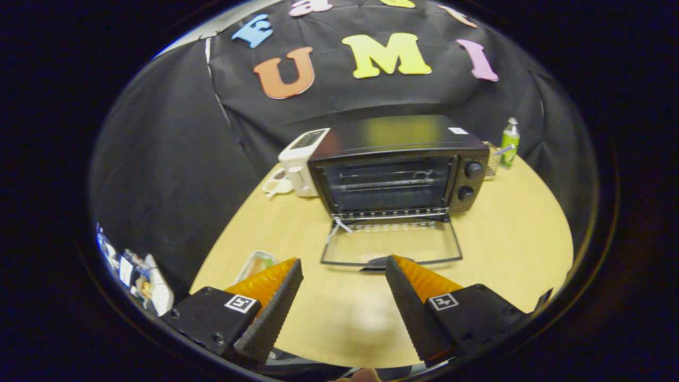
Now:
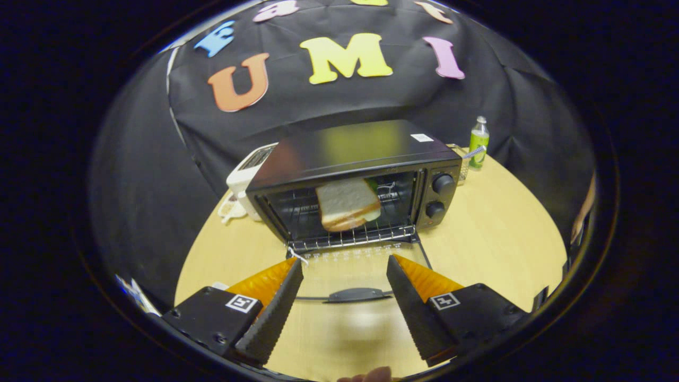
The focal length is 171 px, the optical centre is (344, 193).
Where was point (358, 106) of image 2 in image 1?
[400, 101]
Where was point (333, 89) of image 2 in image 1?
[375, 84]
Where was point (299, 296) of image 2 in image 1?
[337, 263]
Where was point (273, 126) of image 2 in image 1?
[321, 114]
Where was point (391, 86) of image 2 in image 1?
[429, 84]
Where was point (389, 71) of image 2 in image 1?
[428, 70]
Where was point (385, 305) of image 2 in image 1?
hidden
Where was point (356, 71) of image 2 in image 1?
[397, 68]
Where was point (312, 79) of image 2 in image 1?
[356, 74]
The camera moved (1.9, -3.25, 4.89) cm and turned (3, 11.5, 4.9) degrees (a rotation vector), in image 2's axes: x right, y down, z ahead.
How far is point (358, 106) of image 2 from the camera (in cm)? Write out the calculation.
Match in image 1: (400, 101)
Lens distortion: too large to triangulate
Depth by eye ≈ 60.2 cm
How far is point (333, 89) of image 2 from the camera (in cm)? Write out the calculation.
Match in image 1: (375, 84)
Lens distortion: too large to triangulate
Depth by eye ≈ 55.2 cm
